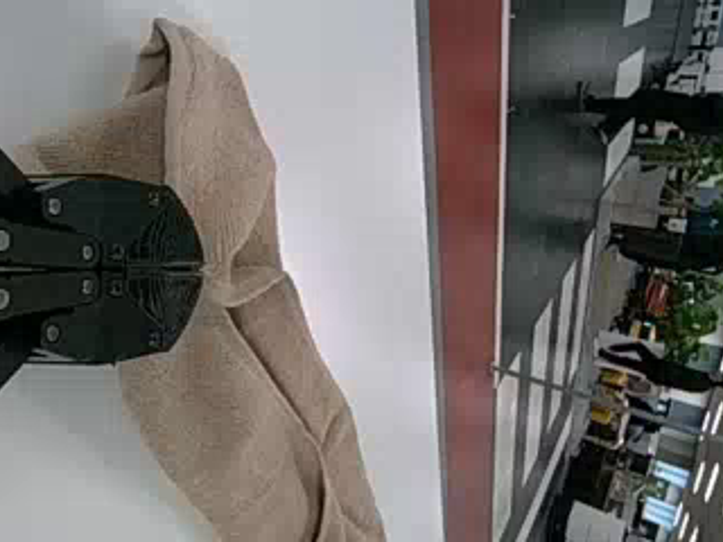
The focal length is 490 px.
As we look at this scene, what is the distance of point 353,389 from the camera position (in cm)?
52.7

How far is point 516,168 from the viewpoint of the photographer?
10.776 feet

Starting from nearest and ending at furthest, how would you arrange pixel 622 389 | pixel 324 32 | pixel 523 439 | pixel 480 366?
pixel 324 32
pixel 480 366
pixel 523 439
pixel 622 389

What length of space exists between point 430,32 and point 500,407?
313.9cm

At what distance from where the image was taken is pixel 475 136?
2.615 meters

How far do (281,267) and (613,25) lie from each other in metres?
5.858

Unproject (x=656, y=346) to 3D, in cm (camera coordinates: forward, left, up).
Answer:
(673.4, -410.6, -105.6)

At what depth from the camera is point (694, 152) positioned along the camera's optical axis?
289.42 inches

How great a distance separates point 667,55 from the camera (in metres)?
9.084

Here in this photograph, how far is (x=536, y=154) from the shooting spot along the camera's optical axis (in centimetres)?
361.6

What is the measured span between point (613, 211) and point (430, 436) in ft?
21.798

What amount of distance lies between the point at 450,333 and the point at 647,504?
32.777 ft

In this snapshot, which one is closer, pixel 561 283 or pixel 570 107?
pixel 570 107

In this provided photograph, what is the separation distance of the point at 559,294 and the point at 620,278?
4782 millimetres

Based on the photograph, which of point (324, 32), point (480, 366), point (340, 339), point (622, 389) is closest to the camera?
point (324, 32)

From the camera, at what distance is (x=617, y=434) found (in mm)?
8119

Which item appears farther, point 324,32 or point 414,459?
point 414,459

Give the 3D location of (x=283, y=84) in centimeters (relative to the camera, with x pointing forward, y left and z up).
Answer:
(37.5, 6.0, 14.3)

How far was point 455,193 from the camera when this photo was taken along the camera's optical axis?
253.0 cm

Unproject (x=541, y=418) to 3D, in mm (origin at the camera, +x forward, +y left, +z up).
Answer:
(5677, -2095, -1729)

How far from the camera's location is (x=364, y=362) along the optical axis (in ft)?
1.756

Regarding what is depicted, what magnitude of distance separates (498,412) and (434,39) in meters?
3.062

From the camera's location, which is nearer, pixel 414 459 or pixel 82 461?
pixel 82 461
